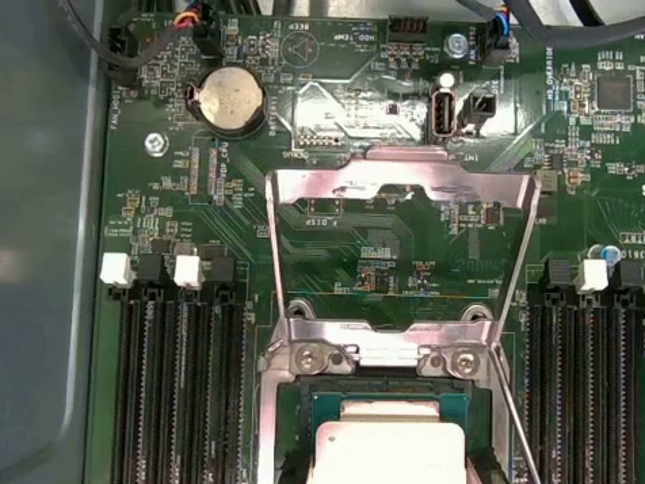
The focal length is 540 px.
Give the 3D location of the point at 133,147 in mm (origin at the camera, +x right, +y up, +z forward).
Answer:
(-60, 30, 174)

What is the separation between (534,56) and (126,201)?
138mm

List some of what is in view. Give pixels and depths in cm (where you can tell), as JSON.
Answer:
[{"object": "metal load plate", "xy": [401, 187]}, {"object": "thin lever rod", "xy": [515, 416], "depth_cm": 15.9}, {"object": "coin battery", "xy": [232, 96], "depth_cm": 16.8}, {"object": "green motherboard", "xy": [376, 255], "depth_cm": 16.7}]

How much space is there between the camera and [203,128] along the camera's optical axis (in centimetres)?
17.4

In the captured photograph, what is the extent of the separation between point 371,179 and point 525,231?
0.226 ft

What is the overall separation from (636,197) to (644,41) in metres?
0.052

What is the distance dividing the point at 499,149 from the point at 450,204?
0.078ft

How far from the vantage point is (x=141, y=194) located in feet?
0.567

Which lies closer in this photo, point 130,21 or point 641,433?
point 641,433

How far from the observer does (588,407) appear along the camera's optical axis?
0.156m

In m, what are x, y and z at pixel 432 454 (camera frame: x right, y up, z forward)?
(0.031, -0.059, 0.147)

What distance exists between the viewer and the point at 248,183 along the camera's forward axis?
0.171 m

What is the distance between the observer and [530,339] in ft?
0.527

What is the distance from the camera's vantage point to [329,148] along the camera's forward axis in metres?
0.171

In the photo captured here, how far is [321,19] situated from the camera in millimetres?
175

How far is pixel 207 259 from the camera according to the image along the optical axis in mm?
169

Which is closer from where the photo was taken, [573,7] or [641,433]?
[641,433]
